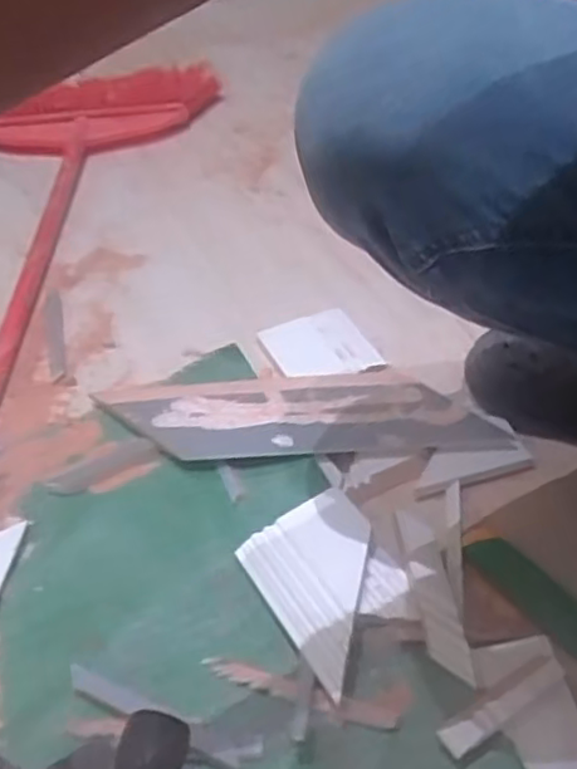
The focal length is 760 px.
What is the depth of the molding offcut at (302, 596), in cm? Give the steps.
Opposite edges: (241, 545), (341, 700)
Real size ≈ 14.1 cm
Size in the image = √((341 − 241)² + (700 − 545)²) = 184 px
Depth = focal length × real size / size in the image = 760 × 14.1 / 184 = 58.2 cm
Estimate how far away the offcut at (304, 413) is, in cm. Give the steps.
Opposite edges: (116, 419), (475, 410)
Real size ≈ 33.4 cm
Size in the image = √((475 − 116)² + (419 − 410)²) = 359 px
Depth = focal length × real size / size in the image = 760 × 33.4 / 359 = 70.7 cm
